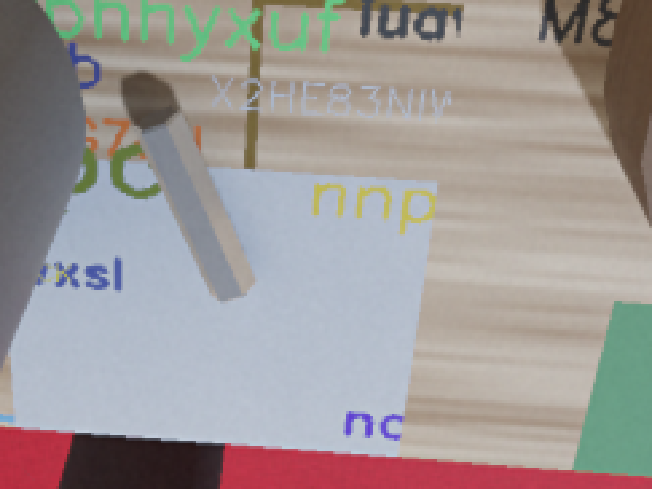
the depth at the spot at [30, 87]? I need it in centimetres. approximately 16.5 cm
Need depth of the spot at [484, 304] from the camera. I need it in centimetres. approximately 21.0 cm
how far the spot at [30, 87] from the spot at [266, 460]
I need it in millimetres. approximately 1128 mm
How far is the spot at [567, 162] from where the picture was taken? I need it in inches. approximately 7.7 in
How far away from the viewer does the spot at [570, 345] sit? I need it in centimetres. approximately 21.5 cm
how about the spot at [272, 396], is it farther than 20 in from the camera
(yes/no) no
